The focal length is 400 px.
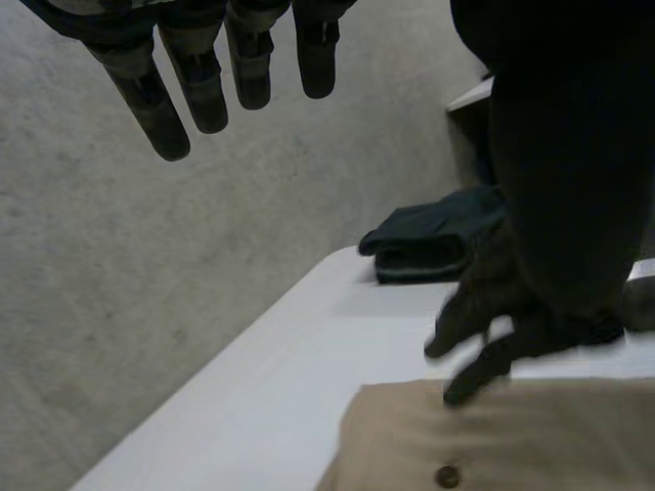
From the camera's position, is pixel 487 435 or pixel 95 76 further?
pixel 95 76

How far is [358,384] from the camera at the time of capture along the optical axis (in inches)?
18.29

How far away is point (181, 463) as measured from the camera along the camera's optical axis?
0.47 metres

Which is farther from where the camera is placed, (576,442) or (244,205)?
(244,205)

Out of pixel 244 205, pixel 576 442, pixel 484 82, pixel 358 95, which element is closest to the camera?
pixel 576 442

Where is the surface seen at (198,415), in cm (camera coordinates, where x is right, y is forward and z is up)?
(-18.2, 55.6, -23.3)

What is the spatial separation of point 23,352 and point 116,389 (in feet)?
0.44

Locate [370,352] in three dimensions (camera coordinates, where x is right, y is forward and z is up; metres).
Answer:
(0.054, 0.514, -0.133)

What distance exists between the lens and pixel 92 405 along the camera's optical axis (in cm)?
57.0

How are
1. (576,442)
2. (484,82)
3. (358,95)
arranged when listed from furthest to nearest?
(484,82) > (358,95) > (576,442)

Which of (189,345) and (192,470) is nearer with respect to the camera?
(192,470)

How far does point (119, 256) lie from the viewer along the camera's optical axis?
0.63 meters

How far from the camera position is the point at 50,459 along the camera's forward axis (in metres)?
0.53

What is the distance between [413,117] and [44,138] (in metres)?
1.17

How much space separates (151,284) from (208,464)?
1.050 feet

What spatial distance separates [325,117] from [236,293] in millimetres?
544

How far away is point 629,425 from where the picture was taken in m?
0.28

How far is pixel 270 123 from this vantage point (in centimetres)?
91.0

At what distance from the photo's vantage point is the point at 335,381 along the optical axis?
0.49 m

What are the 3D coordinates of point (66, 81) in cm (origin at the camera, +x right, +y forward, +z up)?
(-39.7, 60.2, 25.4)

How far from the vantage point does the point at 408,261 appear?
0.62 m

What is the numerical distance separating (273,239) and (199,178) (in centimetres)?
20.4

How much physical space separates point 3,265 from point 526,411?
0.62 m
